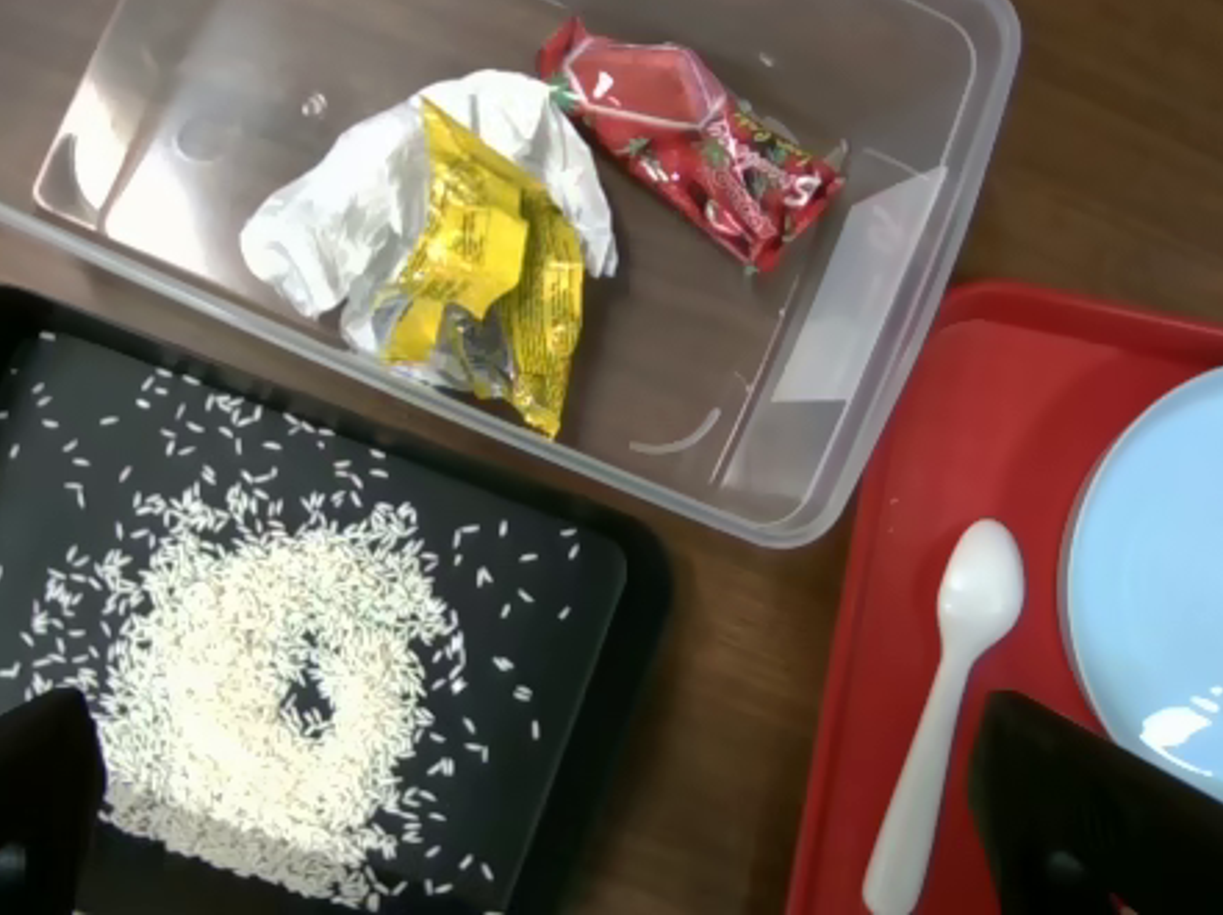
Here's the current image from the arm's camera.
The black bin located at (569, 583) is the target; the vertical direction the yellow wrapper located at (495, 267) needs to travel in the image is down.
To reach the white napkin located at (320, 223), the black bin located at (569, 583) would have to move horizontally in the image, toward the left.
The horizontal direction the yellow wrapper located at (495, 267) must move in the image to reach the red wrapper located at (694, 142) is right.
the on-screen vertical direction for getting the red wrapper located at (694, 142) to the black bin located at (569, 583) is down
Looking at the image, the white napkin located at (320, 223) is positioned relative to the black bin located at (569, 583) in this vertical direction: up.
